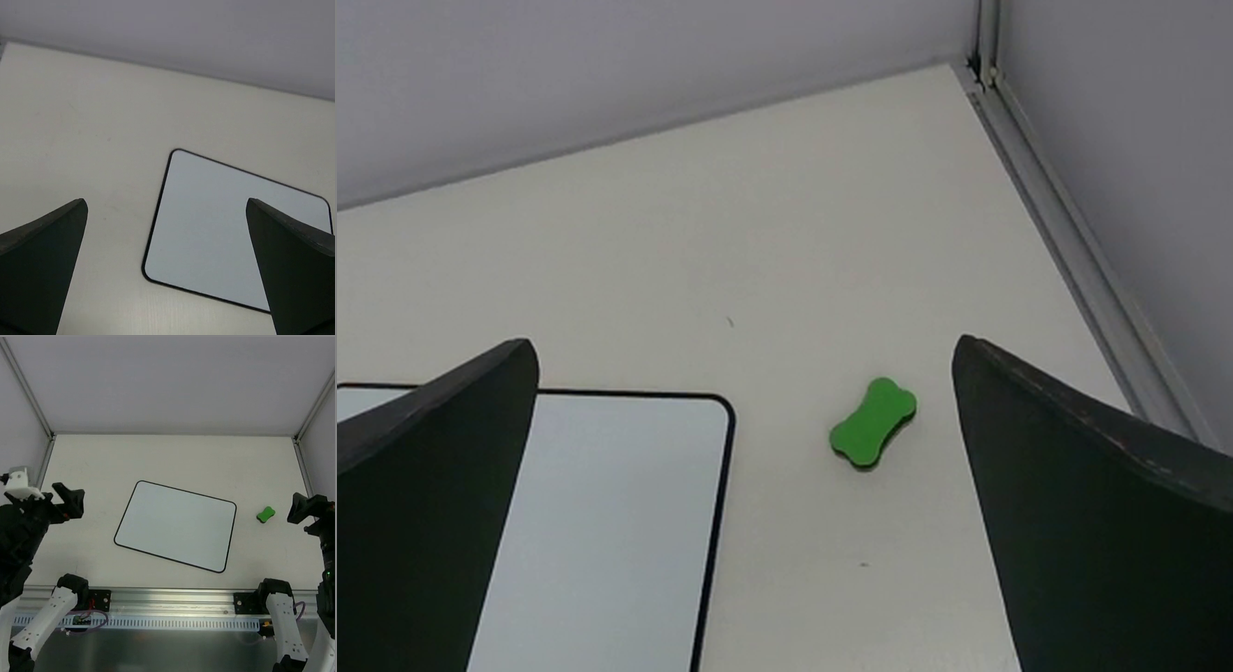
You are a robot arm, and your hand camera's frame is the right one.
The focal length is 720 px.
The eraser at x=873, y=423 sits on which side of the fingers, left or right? right
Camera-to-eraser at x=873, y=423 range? 56.2 centimetres
